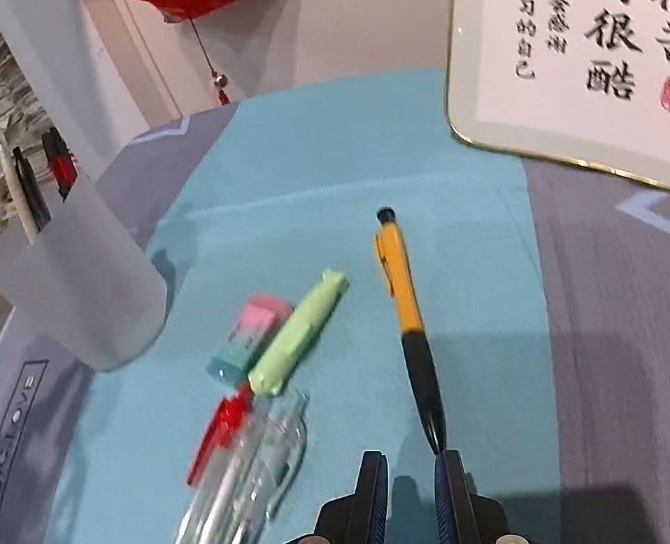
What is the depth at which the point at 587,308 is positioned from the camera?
163 mm

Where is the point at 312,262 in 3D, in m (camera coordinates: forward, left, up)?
(0.229, 0.012, 0.005)

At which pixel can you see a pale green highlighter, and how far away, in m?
(297,335), 0.187 m

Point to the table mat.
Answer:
[288,169]

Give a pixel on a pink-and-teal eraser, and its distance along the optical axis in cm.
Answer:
(248, 335), 19.5 cm

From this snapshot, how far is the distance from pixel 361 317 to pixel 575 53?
0.192 metres

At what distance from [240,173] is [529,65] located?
0.699 ft

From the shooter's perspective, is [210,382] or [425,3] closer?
[210,382]

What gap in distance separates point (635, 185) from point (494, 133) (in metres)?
0.091

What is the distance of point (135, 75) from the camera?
2.033 ft

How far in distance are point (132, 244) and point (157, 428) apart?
10.2 centimetres

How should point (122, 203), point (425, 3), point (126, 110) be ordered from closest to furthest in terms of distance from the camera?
point (122, 203)
point (425, 3)
point (126, 110)

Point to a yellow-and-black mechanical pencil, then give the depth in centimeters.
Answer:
(409, 322), 17.9 centimeters

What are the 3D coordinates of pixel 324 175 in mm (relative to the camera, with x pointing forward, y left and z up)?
(281, 8, 64)

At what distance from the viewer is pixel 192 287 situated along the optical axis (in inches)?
9.81

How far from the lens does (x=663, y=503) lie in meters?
0.101

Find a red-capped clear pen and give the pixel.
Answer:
[218,470]

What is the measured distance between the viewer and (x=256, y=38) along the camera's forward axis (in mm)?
575

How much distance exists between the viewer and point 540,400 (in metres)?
0.144

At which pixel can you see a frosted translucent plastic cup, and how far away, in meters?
(85, 294), 0.191 meters

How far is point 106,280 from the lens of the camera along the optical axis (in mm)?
199

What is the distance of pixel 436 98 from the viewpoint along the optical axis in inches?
12.36

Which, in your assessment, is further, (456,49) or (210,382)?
(456,49)
